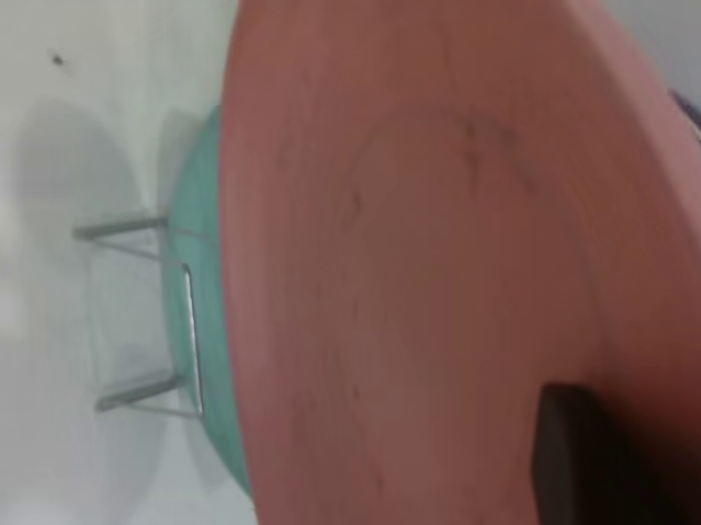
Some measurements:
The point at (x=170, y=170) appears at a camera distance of 0.353 meters.
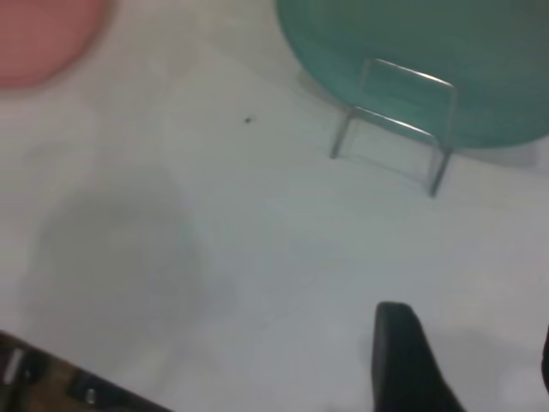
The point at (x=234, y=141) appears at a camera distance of 0.449 meters.
